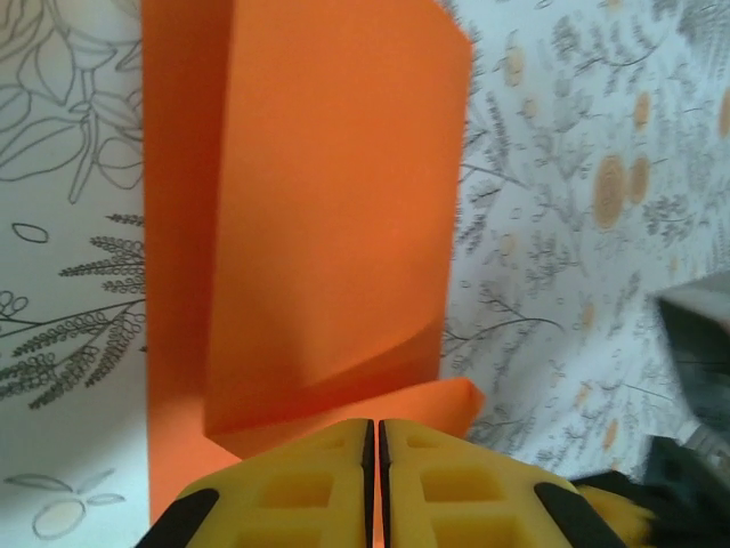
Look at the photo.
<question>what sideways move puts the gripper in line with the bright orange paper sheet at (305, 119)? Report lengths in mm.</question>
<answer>Left by 17mm</answer>
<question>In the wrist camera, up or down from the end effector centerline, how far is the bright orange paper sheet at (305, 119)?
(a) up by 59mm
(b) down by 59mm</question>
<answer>a</answer>
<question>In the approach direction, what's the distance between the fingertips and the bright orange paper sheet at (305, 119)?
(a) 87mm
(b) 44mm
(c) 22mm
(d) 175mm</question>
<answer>b</answer>
